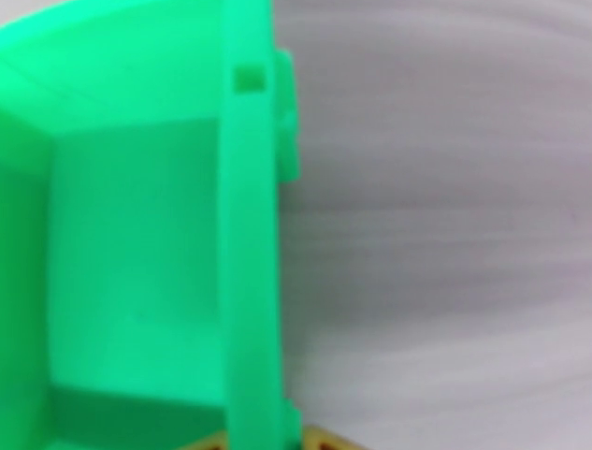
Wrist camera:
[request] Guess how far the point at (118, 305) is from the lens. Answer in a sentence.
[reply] Relative to the camera, the point at (118, 305) sits at a depth of 142 mm.
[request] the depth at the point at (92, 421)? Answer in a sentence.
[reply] The depth of the point at (92, 421) is 136 mm.
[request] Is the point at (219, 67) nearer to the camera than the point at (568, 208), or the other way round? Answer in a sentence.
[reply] Out of the point at (568, 208) and the point at (219, 67), closest to the camera is the point at (219, 67).
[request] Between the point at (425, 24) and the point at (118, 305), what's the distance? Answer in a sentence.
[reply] The 3D distance between the point at (425, 24) and the point at (118, 305) comes to 183 mm.
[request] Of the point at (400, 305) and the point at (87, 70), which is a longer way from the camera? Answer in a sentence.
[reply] Between the point at (400, 305) and the point at (87, 70), the more distant from the lens is the point at (400, 305).
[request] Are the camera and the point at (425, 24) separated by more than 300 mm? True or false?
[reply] False.
